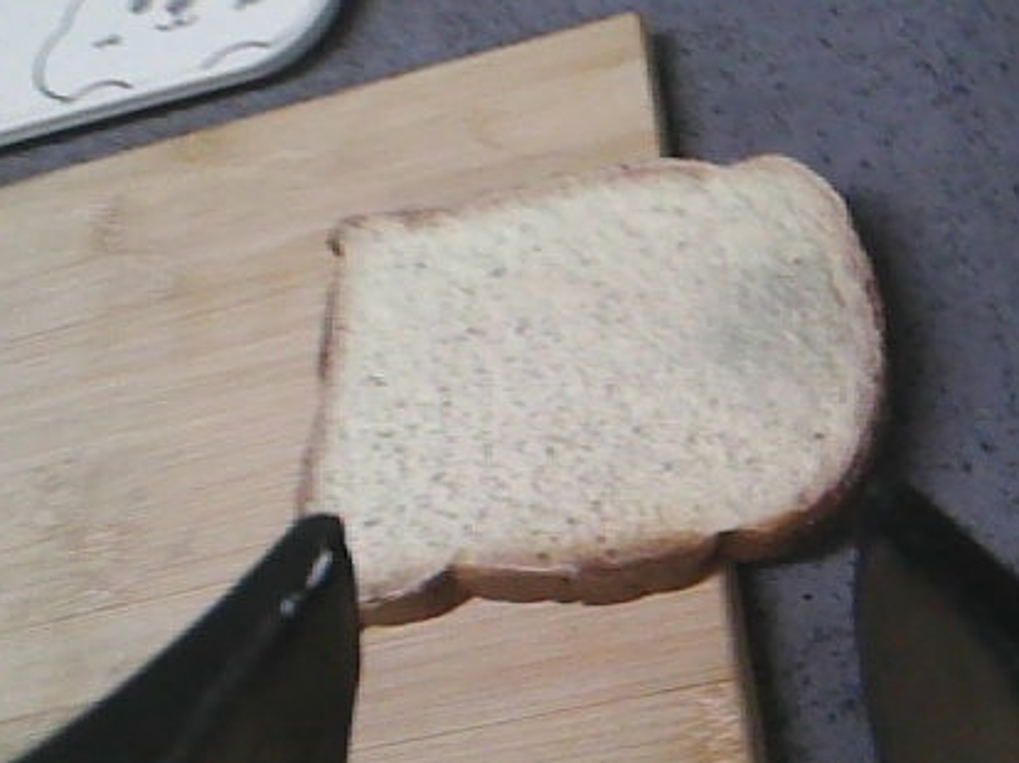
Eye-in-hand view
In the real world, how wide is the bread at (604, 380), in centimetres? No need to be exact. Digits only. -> 14
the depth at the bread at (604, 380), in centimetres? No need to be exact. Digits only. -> 28
